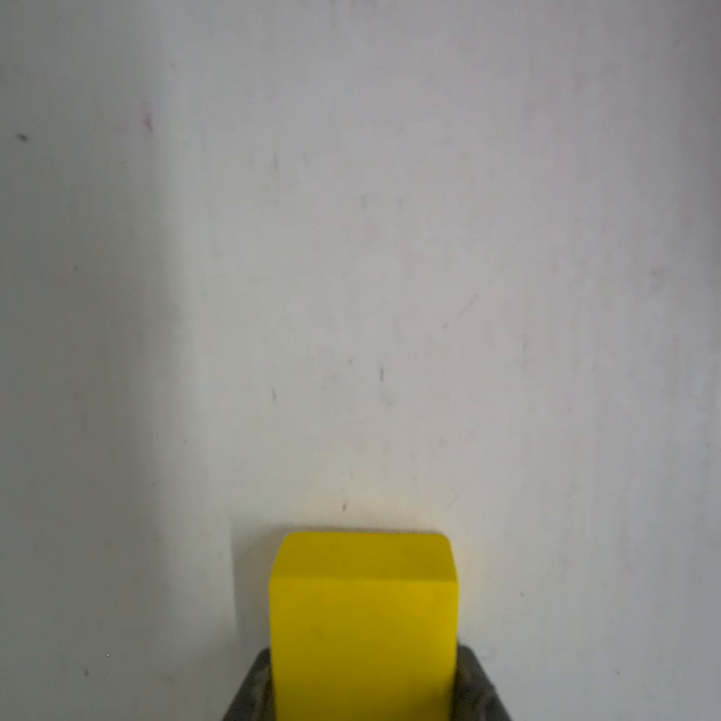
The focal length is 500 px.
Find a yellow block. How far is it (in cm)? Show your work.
Location: (364, 592)
Endpoints: (274, 685), (452, 685)
Size in pixels = 452 - 274 = 178 px
Actual size ≈ 2.9 cm
Distance = focal length · actual size / size in pixels = 500 · 2.9 / 178 = 8.1 cm
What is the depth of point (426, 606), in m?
0.077
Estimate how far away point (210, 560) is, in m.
0.096
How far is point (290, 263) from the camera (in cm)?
8.1
